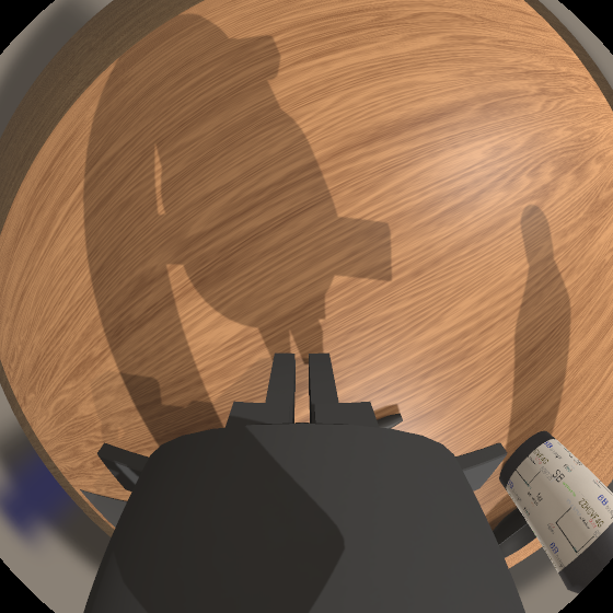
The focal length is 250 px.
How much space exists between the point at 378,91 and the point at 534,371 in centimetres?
21.6

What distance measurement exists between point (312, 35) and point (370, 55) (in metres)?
0.044

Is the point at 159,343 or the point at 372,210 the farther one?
the point at 159,343

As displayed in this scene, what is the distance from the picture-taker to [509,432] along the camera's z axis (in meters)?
0.131

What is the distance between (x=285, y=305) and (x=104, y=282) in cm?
13.3

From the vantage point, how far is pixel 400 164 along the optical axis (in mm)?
110

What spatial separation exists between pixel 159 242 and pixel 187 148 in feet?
0.197

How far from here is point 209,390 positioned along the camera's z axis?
13.8cm

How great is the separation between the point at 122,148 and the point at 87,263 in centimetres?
8.9

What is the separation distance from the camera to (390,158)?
0.359 ft

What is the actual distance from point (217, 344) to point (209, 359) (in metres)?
0.012

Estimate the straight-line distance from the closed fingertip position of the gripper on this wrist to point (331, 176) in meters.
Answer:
0.098

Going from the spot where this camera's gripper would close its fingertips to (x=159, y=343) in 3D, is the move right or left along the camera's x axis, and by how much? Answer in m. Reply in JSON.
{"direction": "left", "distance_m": 0.091}

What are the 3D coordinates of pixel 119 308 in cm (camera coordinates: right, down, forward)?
(-12.7, 0.1, 13.5)

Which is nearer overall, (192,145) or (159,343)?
(192,145)

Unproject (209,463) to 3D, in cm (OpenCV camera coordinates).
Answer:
(-1.3, 2.2, 2.8)

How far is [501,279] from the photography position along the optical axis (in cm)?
11.5

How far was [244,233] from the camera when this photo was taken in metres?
0.122

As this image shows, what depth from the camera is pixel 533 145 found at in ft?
0.311

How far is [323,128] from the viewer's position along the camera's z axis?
10.9cm

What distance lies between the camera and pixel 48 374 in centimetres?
15.8

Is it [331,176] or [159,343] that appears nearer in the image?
[331,176]

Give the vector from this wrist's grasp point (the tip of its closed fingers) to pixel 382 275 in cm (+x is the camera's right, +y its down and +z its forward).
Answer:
(4.1, -4.6, -0.3)

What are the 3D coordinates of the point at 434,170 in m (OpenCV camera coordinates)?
(0.070, -0.075, 0.108)
